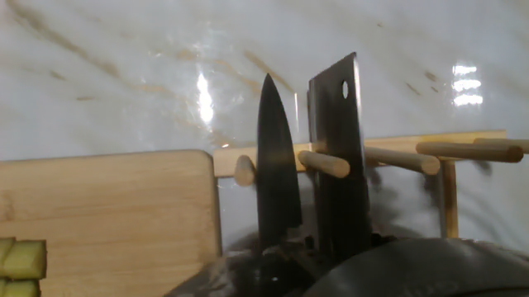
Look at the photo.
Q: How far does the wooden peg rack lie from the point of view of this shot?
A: 9.8 in
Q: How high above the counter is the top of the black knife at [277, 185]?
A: 1.6 in
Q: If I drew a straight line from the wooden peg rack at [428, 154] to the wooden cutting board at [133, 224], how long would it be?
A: 7.9 in
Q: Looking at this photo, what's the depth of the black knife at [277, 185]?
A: 9.5 in
